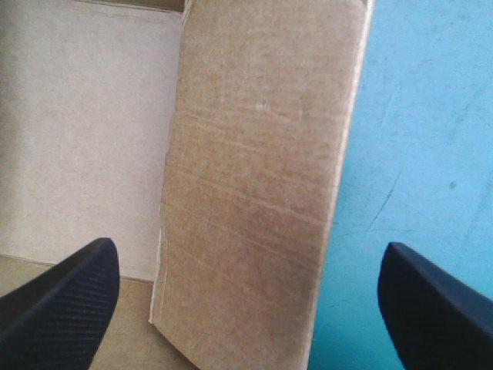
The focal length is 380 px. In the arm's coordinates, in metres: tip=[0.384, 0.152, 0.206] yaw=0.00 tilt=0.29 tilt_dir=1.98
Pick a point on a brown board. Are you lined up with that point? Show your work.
Brown board: at (269, 67)
Going straight down, the gripper lands at: (255, 248)
Offset right in the picture ≈ 0.003 m
Offset up in the picture ≈ 0.067 m
Picture right, in the arm's axes = (cos(yaw), sin(yaw)) = (cos(0.00), sin(0.00)) = (1.000, 0.000)
Picture up, in the arm's axes = (-sin(yaw), cos(yaw)) = (0.000, 1.000)
Move = offset right × picture right + offset up × picture up = 0.003 × (1.000, 0.000) + 0.067 × (0.000, 1.000) = (0.003, 0.067) m
Goal = tip + move = (0.384, 0.152) + (0.003, 0.067) = (0.387, 0.219) m
Length of the move = √(0.003² + 0.067²) = 0.067 m
Lined up (within 0.02 m)? 0.067 ≥ 0.02, so no
